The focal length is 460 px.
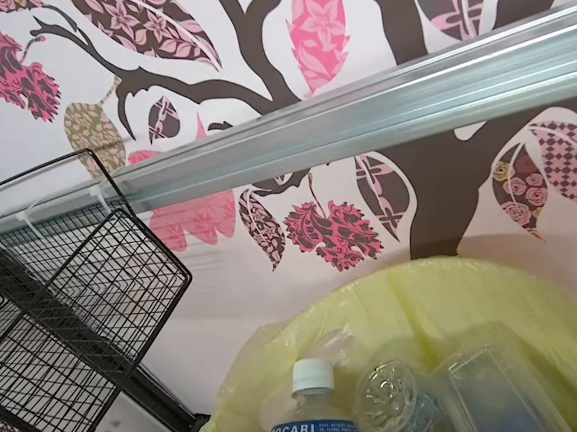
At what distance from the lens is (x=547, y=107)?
0.238 m

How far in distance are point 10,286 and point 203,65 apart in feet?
1.604

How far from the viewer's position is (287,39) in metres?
0.277

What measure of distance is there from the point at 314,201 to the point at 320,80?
0.351ft

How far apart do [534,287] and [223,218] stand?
27.3cm

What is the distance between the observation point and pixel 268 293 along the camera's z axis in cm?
49.2

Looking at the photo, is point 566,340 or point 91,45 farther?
point 91,45

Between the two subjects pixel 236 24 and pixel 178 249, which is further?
pixel 178 249

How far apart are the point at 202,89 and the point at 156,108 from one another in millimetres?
51

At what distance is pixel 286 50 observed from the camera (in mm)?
283

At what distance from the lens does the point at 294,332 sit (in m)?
0.341

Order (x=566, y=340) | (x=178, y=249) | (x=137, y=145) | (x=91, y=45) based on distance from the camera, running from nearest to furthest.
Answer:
(x=566, y=340) < (x=91, y=45) < (x=137, y=145) < (x=178, y=249)

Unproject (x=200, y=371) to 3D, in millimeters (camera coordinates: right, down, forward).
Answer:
(-121, 210, 700)

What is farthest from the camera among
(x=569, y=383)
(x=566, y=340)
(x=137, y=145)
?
(x=137, y=145)

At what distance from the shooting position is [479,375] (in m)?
0.268

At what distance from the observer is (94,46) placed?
0.346 metres

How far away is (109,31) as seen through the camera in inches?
13.03

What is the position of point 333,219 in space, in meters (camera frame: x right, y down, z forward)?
(0.039, 0.002, 0.376)

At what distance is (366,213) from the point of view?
35.6 centimetres

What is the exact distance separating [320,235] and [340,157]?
0.145 metres

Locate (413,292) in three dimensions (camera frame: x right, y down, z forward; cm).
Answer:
(9.1, 5.1, 32.3)

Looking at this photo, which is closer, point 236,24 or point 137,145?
point 236,24

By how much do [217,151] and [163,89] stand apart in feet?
0.240
